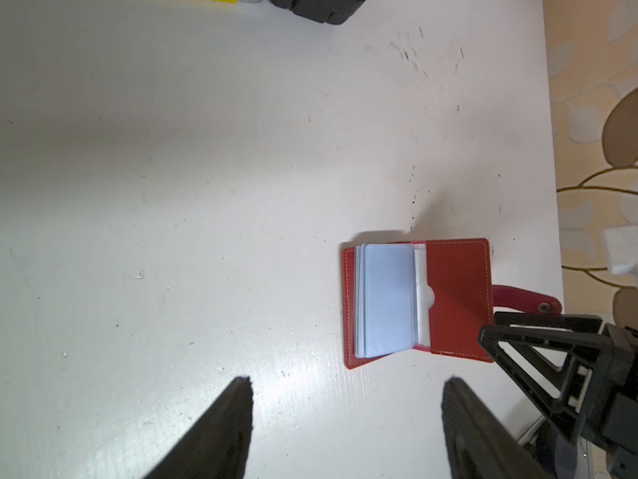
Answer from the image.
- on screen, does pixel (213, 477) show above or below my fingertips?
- below
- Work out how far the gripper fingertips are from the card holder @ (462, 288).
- 0.194 m
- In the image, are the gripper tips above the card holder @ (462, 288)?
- no
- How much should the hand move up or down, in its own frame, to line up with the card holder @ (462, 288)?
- down by 0.075 m
